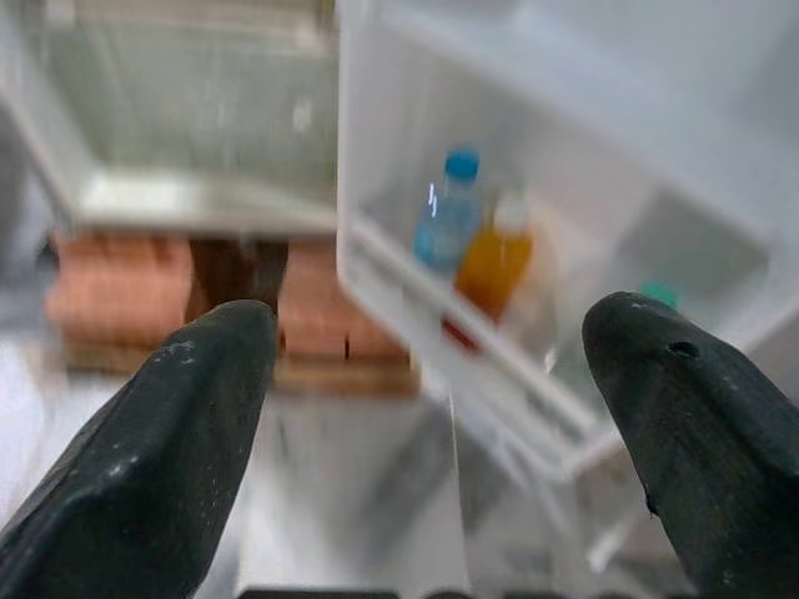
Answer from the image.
- Estimate the actual length of the orange juice bottle located at 495,262.
- ~10.0 centimetres
- The orange juice bottle located at 495,262 width?
- ~5.3 centimetres
- distance from camera to the white cap located at 512,215?
- ~43.3 centimetres
